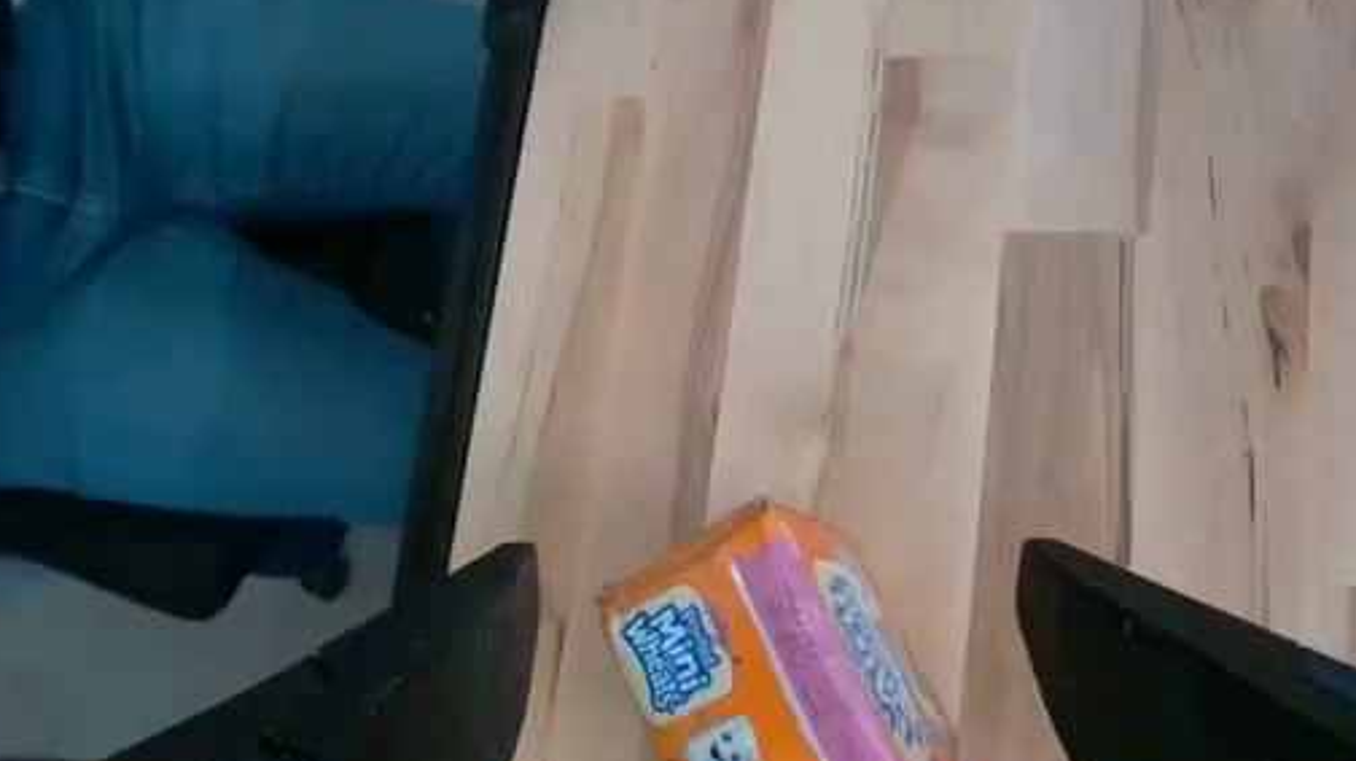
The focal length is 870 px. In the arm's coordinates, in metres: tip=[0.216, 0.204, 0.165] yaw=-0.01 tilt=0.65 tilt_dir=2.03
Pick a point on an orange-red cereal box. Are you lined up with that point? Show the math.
Orange-red cereal box: at (781, 692)
Going straight down, the gripper lands at: (922, 598)
Offset right in the picture ≈ -0.015 m
Offset up in the picture ≈ -0.018 m
Picture right, in the arm's axes = (cos(yaw), sin(yaw)) = (cos(-0.01), sin(-0.01)) = (1.000, -0.010)
Picture up, in the arm's axes = (-sin(yaw), cos(yaw)) = (0.010, 1.000)
Move = offset right · picture right + offset up · picture up = -0.015 · (1.000, -0.010) + (-0.018) · (0.010, 1.000) = (-0.015, -0.018) m
Goal = tip + move = (0.216, 0.204) + (-0.015, -0.018) = (0.201, 0.186) m
Distance to move = √((-0.015)² + (-0.018)²) = 0.023 m
Lined up (within 0.02 m)? 0.023 ≥ 0.02, so no
